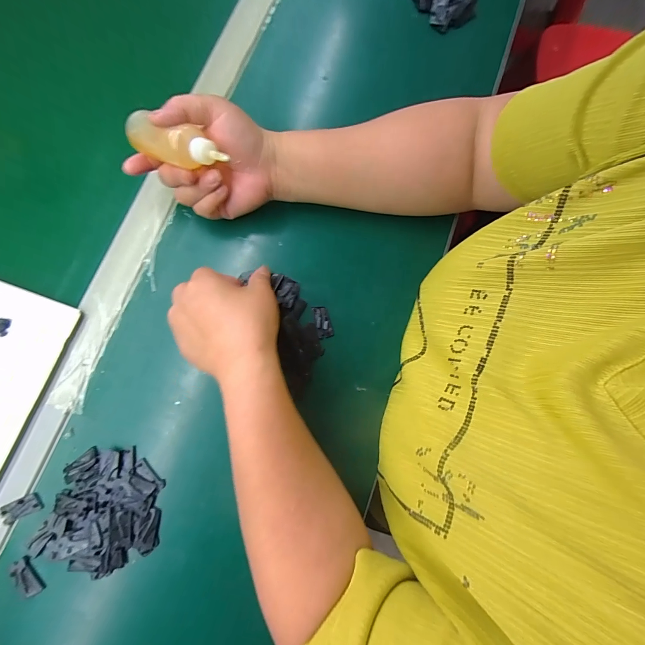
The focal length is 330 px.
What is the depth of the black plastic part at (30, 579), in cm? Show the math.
Edges: (16, 561), (36, 595)
Actual size ≈ 3.5 cm
Size in pixels = √((36 - 16)² + (595 - 561)²) = 39 px
Depth = focal length × actual size / size in pixels = 330 × 3.5 / 39 = 29.6 cm
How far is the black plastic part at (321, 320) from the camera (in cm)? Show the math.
Edges: (317, 306), (327, 338)
Actual size ≈ 3.5 cm
Size in pixels = √((327 - 317)² + (338 - 306)²) = 34 px
Depth = focal length × actual size / size in pixels = 330 × 3.5 / 34 = 34.0 cm
